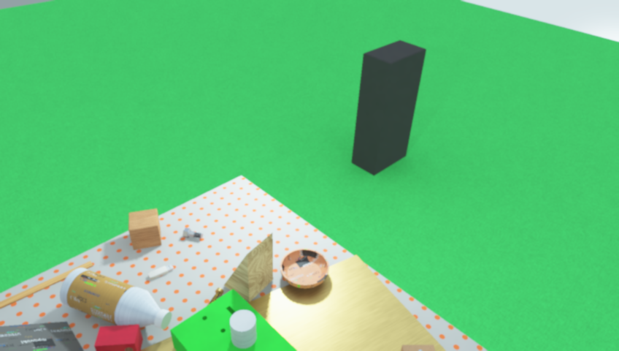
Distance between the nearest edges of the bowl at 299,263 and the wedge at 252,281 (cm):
1.4
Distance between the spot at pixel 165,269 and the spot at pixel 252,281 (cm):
19.1
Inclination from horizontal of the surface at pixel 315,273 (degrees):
0
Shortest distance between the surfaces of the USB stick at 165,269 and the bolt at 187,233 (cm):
7.7
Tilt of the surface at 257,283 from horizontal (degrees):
90
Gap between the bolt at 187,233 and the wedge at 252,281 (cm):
12.3
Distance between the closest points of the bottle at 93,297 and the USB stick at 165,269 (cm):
5.9
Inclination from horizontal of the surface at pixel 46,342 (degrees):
36
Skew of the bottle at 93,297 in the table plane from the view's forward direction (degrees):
71
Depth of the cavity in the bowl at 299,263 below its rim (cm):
2.0
